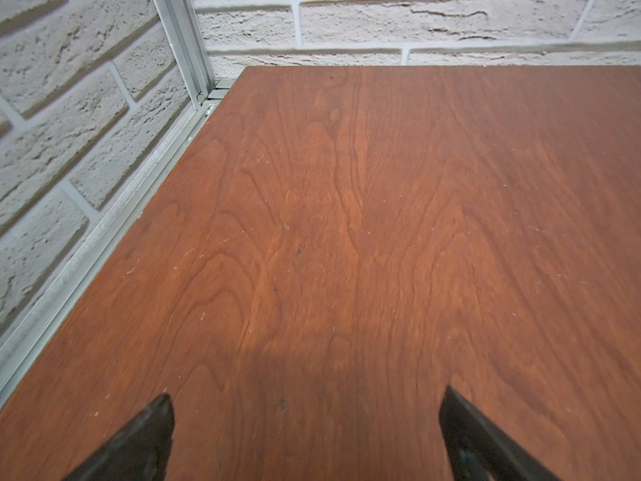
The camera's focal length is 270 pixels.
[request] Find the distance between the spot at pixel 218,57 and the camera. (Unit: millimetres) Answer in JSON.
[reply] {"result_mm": 405}
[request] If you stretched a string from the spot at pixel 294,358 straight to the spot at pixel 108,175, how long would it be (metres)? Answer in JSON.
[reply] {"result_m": 0.267}
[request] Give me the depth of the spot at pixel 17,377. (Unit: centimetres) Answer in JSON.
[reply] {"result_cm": 16.9}
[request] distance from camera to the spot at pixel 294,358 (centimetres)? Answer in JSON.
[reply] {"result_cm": 15.2}
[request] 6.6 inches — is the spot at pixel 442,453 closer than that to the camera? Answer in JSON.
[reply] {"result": true}
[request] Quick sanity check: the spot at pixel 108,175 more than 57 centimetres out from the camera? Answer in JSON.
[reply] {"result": false}
